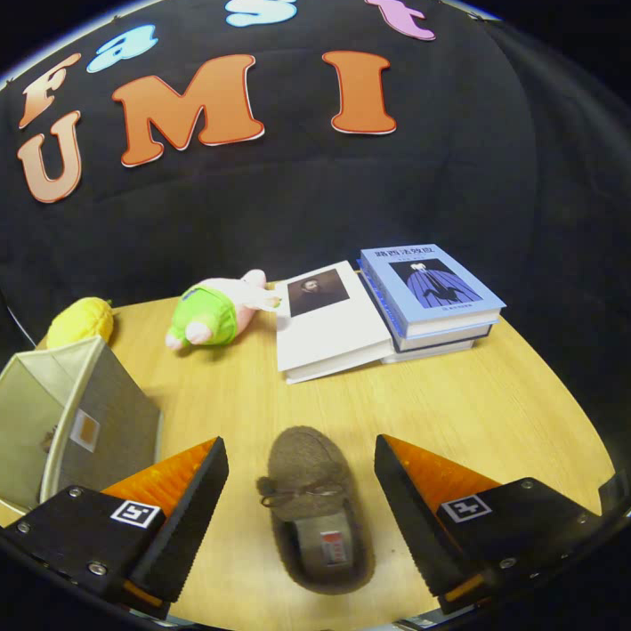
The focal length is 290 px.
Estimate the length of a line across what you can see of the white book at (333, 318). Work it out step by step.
Actual span ≈ 15.8 cm
Opposite edges: (277, 335), (375, 306)
Span in the image = √((375 - 277)² + (335 - 306)²) = 102 px
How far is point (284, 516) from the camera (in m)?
0.194
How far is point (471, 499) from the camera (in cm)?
6.6
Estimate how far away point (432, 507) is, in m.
0.072
